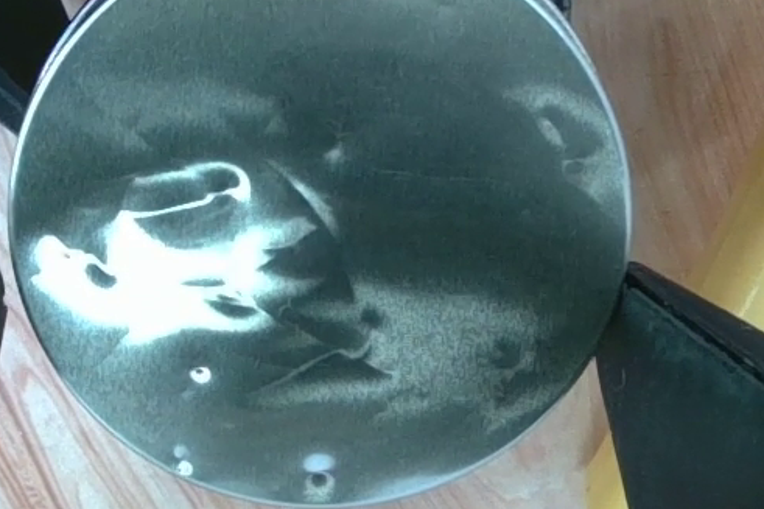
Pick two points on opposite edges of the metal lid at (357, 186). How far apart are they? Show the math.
Physical size ≈ 8.0 cm
Edge pixels: (40, 336), (595, 75)
Apparent size = √((595 − 40)² + (336 − 75)²) = 613 px
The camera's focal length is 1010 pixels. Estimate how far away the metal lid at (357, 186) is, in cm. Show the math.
Depth = focal length × physical size / apparent size = 1010 × 8.0 / 613 = 13.2 cm
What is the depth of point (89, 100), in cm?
12.7
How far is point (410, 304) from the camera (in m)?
0.13
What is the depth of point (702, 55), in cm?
19.1
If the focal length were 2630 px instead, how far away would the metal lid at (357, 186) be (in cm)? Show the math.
Depth = focal length × physical size / apparent size = 2630 × 8.0 / 613 = 34.3 cm
